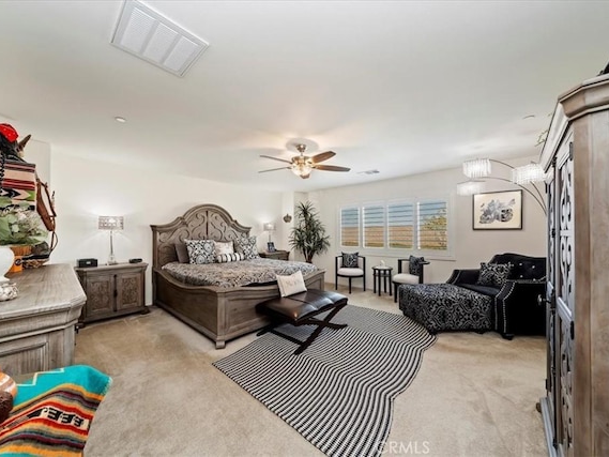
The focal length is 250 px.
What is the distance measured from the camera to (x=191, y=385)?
2.18 m

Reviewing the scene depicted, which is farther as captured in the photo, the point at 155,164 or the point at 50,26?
the point at 155,164

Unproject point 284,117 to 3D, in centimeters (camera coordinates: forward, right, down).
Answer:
(247, -21, -109)

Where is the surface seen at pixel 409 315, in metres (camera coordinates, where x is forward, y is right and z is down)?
(3.85, 1.55, 1.30)

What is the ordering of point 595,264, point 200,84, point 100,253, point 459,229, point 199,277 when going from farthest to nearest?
point 459,229
point 100,253
point 199,277
point 200,84
point 595,264

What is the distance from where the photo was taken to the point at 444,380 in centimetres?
234

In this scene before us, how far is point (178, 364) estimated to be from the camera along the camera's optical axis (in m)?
2.51

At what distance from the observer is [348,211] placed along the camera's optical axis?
20.8 ft

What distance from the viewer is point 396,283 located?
4827 millimetres

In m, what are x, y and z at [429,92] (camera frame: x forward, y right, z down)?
(2.15, 1.03, -1.13)

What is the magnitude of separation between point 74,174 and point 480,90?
17.0 feet

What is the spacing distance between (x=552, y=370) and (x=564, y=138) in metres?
1.44

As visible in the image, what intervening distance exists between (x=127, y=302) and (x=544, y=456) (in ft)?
15.7

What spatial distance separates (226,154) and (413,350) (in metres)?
3.46

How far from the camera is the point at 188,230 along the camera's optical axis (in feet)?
16.1

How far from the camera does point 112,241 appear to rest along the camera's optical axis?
4084 millimetres

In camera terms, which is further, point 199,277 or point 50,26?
point 199,277

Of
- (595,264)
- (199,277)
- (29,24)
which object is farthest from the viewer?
(199,277)

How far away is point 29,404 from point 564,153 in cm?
211

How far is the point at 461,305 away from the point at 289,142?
9.96ft

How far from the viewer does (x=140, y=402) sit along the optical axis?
6.39 ft

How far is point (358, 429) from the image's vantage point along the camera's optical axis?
5.74 feet
